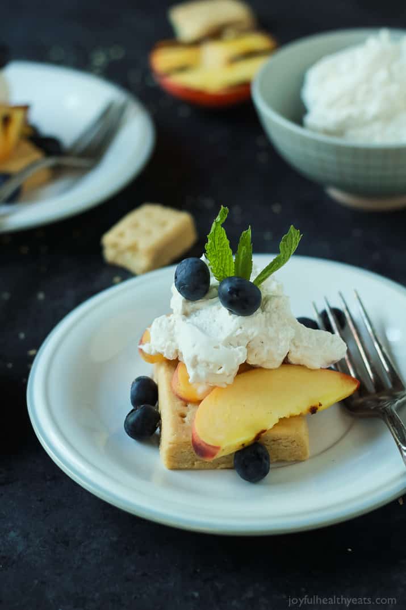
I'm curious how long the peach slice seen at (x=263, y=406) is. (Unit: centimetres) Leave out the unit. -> 6.5
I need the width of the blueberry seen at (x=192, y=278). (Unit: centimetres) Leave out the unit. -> 1.4
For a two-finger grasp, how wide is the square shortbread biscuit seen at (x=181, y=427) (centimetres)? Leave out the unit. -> 5.9
